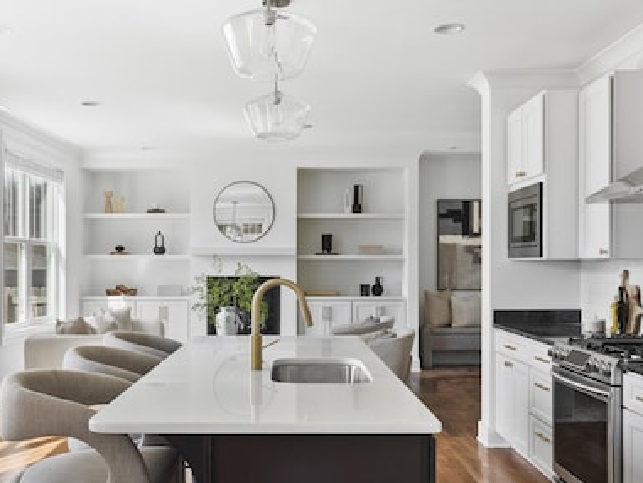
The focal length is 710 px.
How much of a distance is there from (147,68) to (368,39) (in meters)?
1.57

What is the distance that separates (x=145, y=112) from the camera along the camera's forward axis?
6.33m

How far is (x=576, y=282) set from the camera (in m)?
4.93

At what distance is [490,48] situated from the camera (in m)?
4.46

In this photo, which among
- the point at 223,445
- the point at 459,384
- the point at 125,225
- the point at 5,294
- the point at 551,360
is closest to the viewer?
the point at 223,445

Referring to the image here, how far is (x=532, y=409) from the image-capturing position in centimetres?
414

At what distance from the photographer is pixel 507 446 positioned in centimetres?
490

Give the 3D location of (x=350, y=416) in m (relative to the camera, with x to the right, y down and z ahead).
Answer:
(0.07, 0.44, 1.80)

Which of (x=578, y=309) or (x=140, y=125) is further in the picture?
(x=140, y=125)

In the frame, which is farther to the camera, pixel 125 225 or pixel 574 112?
pixel 125 225

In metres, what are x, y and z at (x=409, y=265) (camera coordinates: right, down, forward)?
(1.03, 0.30, 8.52)

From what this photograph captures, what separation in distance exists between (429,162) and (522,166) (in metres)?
4.35

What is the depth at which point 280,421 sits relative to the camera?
1.74 metres

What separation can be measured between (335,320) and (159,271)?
233 centimetres

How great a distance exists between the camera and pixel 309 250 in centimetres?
900

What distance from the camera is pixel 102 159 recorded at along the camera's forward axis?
8565 millimetres

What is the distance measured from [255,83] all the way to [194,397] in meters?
3.67

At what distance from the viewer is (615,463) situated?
3026 mm

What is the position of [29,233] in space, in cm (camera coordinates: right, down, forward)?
(-291, -8, 698)

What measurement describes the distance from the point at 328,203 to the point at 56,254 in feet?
11.0

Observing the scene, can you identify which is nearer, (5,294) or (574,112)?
(574,112)

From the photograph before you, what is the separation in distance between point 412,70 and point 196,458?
11.6ft

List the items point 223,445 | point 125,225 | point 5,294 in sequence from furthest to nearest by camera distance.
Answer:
1. point 125,225
2. point 5,294
3. point 223,445
